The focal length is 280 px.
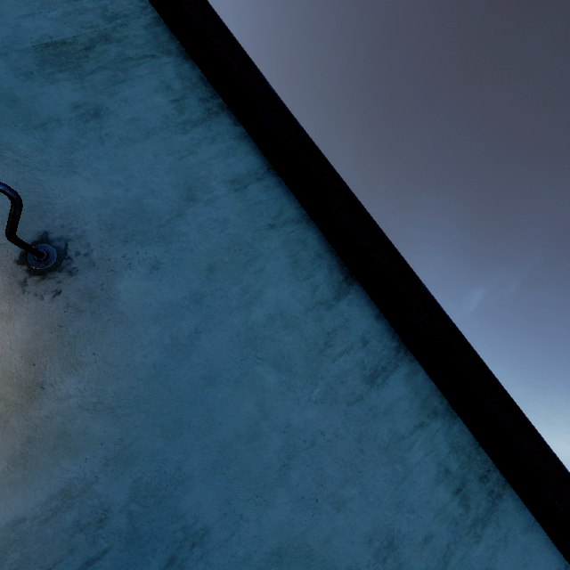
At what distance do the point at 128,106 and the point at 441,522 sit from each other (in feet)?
8.51

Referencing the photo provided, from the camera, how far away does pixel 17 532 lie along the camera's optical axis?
1.01 metres

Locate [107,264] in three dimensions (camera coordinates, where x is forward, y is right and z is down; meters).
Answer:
(1.31, -0.81, -0.09)

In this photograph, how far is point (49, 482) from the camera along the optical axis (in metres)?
1.06

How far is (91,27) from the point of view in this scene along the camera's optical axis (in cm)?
162

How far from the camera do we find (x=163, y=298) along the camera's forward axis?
1.32 metres

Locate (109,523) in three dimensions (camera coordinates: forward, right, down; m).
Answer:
(1.07, -0.66, 0.89)

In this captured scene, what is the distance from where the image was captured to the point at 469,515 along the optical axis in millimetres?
1347

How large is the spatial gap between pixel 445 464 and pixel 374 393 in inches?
18.9

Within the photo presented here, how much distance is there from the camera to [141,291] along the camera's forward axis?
51.4 inches

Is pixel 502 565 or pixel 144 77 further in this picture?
pixel 144 77

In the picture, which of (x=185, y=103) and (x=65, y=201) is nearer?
(x=65, y=201)

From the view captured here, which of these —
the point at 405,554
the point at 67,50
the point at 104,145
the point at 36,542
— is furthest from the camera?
the point at 67,50

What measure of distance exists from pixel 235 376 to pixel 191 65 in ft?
5.91

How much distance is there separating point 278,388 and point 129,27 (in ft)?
7.27

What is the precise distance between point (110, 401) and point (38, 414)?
253mm

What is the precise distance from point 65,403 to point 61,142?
1233 mm

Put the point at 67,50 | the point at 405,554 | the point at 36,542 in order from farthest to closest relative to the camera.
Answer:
the point at 67,50 > the point at 405,554 > the point at 36,542

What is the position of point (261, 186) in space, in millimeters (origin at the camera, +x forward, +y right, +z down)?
(1580, -131, -546)

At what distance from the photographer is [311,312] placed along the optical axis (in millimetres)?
1448

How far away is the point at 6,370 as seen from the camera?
3.69ft

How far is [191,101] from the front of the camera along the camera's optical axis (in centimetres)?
163
